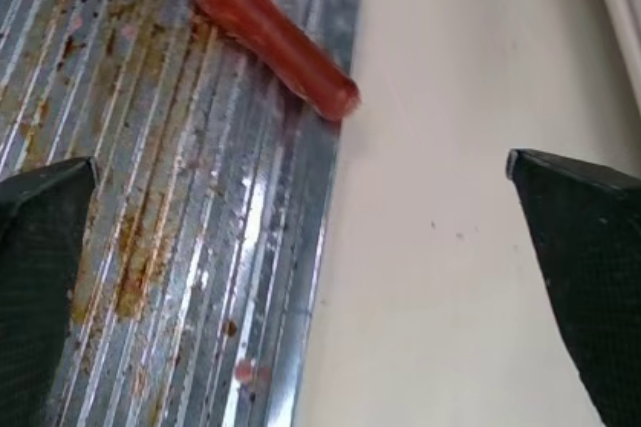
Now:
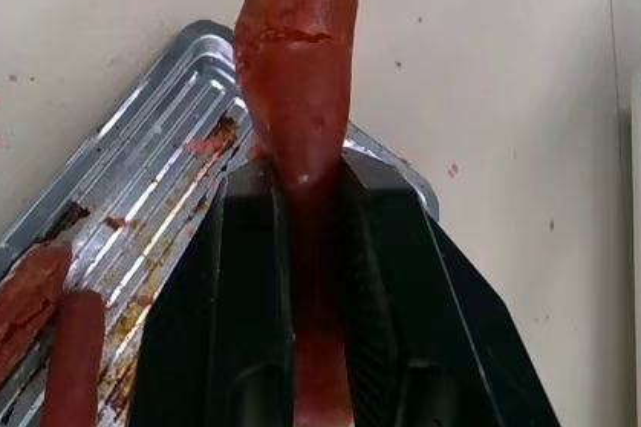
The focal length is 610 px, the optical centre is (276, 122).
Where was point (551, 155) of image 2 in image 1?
out of view
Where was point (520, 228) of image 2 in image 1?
out of view
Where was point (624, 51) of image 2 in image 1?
out of view
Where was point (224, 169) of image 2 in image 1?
out of view
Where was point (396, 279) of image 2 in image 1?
on the gripper
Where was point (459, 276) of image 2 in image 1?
on the gripper
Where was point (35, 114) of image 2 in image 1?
out of view
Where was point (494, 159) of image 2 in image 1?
out of view
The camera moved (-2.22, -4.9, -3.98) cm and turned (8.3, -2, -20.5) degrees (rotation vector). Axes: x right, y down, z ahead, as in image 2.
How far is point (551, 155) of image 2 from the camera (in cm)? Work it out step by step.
In image 1: out of view, so can't triangulate
Depth by eye ~ 31.4 cm
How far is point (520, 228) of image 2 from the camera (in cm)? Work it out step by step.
In image 1: out of view, so can't triangulate
Depth by eye ~ 28.8 cm
